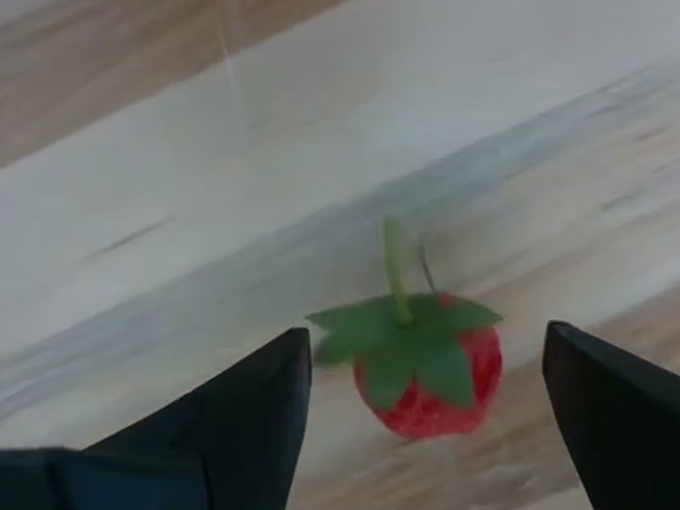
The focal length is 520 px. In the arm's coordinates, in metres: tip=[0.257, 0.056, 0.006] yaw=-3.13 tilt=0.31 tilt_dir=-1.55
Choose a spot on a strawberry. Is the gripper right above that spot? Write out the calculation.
Strawberry: pixel (423, 373)
Where the gripper would land: (421, 342)
Error right in the picture ~ 0.000 m
Error up in the picture ~ -0.006 m
Picture right, in the arm's axes = (cos(yaw), sin(yaw)) = (cos(-3.13), sin(-3.13)) = (-1.000, -0.012)
Picture up, in the arm's axes = (-sin(yaw), cos(yaw)) = (0.012, -1.000)
Move = error right * picture right + error up * picture up = 0.000 * (-1.000, -0.012) + (-0.006) * (0.012, -1.000) = (0.000, 0.006) m
Goal = tip + move = (0.257, 0.056) + (0.000, 0.006) = (0.257, 0.062) m
Length of the move = sqrt(0.000**2 + 0.006**2) = 0.006 m
Lined up (within 0.02 m)? 0.006 < 0.02, so yes
